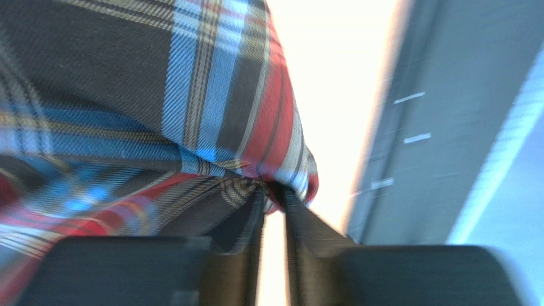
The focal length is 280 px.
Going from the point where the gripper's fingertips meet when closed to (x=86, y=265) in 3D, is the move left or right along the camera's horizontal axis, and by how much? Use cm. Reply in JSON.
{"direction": "left", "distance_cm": 2.1}

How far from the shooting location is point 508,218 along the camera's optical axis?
11.76 inches

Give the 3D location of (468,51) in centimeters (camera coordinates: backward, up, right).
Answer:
(-17.6, 6.7, 12.4)

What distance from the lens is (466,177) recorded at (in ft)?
0.790

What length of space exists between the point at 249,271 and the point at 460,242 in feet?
1.027

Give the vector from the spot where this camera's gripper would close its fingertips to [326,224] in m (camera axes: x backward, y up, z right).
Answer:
(0.058, -0.004, 0.017)

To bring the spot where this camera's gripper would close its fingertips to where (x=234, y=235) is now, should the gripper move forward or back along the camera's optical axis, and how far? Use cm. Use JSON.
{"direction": "back", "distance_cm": 7.0}

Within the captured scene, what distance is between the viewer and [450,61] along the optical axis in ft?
0.581

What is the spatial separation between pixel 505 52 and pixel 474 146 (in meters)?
0.074

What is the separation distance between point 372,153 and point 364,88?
0.170 ft

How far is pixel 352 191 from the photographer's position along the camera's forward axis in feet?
0.702

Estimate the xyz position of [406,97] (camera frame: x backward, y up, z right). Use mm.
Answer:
(-184, 39, 88)

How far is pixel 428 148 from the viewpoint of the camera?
211 mm

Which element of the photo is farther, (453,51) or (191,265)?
(453,51)

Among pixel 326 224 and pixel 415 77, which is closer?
pixel 326 224

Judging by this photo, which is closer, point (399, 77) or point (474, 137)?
point (399, 77)

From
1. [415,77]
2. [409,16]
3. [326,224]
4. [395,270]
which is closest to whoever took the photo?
[395,270]

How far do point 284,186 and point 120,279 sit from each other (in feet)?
0.322

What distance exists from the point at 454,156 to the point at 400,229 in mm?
80

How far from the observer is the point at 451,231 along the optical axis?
0.278 metres

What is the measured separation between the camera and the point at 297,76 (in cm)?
15.6

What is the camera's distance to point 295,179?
0.123 m

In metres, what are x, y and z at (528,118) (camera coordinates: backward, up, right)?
(-0.223, 0.030, 0.207)

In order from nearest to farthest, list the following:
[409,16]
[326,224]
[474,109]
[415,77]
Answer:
[326,224] < [409,16] < [415,77] < [474,109]

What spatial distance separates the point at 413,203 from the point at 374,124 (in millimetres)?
97

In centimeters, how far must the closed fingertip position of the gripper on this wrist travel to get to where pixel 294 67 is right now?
6.9

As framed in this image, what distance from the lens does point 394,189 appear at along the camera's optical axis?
0.226 meters
